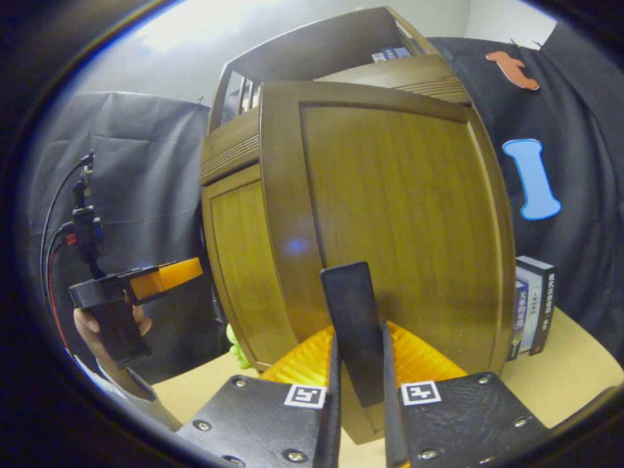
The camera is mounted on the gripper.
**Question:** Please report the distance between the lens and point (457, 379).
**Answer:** About 2.3 inches.

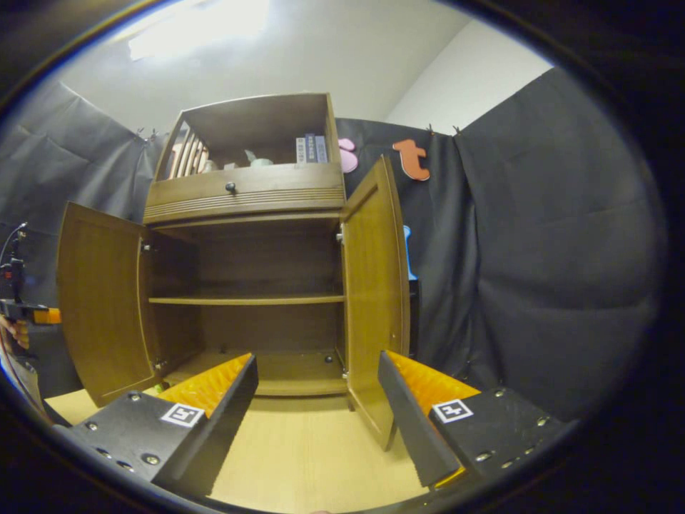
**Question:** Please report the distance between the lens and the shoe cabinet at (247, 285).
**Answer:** About 31.3 inches.

